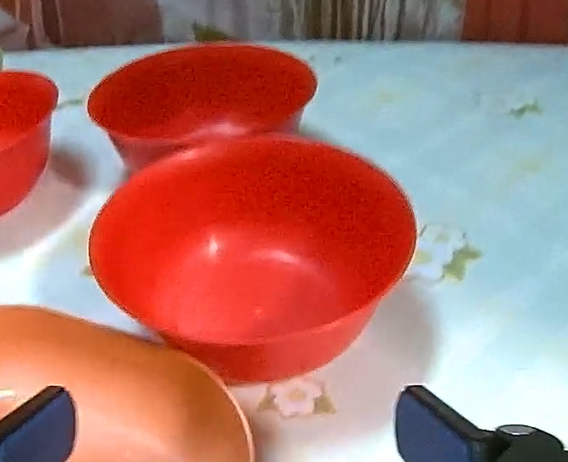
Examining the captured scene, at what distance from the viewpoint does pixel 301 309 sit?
0.260m

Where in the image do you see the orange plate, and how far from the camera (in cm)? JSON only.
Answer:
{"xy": [129, 418], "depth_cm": 20.3}

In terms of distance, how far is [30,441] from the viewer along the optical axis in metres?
0.106

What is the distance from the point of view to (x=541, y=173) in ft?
1.116

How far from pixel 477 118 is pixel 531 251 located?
131mm

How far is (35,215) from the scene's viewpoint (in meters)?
0.325

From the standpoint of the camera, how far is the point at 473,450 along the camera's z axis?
98 millimetres

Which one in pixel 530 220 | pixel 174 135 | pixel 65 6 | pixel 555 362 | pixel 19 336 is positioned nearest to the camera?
pixel 19 336

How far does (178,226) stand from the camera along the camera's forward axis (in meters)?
0.269

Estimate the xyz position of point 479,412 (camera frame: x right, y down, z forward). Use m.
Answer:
(0.072, 0.066, 0.220)

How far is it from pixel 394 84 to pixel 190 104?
0.490 ft

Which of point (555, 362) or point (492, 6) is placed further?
point (492, 6)

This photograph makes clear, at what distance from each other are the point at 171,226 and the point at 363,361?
97mm

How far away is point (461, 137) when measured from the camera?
373mm

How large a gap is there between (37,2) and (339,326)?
54.8 centimetres

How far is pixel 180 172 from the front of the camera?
0.882ft

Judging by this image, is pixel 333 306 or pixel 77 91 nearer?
pixel 333 306

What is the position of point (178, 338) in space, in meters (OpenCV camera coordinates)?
(-0.034, 0.035, 0.201)
